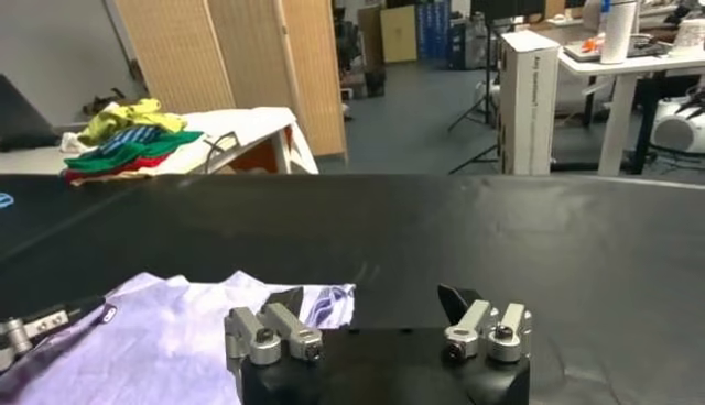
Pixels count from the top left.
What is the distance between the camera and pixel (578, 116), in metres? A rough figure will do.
About 3.00 m
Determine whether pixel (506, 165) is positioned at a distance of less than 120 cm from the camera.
No
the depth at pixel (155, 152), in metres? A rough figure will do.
About 0.86 m
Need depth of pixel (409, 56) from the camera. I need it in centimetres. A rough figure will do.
About 696 cm
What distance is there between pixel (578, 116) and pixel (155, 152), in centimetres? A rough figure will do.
About 323 cm
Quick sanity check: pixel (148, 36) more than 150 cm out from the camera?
Yes
